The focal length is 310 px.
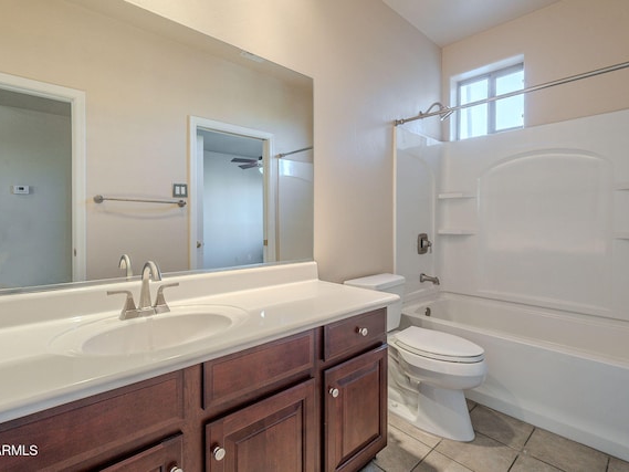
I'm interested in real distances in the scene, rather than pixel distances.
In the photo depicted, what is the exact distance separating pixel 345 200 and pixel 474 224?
1351mm

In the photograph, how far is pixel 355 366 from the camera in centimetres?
122

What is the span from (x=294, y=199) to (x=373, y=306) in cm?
76

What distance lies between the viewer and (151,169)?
1209 mm

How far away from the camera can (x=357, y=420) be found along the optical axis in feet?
4.08

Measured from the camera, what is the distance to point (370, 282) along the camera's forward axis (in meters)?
1.91

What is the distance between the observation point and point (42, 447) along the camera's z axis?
0.59m

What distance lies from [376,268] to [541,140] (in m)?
1.55

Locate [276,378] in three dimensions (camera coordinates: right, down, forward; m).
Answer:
(-0.12, 0.44, 0.97)

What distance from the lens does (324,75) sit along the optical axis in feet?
5.95

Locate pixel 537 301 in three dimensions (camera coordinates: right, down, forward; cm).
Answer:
(166, 49, 232)

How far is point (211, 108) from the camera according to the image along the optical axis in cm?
137

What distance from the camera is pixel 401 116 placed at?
7.77 feet

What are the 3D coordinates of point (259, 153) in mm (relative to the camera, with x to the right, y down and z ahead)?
(-278, -415, 1546)

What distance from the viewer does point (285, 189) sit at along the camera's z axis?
168 cm

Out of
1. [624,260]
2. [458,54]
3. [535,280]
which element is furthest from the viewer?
[458,54]

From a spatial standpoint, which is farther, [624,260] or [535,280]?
[535,280]

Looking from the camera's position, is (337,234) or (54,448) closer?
(54,448)

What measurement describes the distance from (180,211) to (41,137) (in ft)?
1.59

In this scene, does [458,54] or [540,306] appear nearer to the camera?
[540,306]

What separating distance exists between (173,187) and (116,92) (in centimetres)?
38

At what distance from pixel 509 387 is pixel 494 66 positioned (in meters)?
2.52

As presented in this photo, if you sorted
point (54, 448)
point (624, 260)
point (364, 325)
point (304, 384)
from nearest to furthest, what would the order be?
1. point (54, 448)
2. point (304, 384)
3. point (364, 325)
4. point (624, 260)
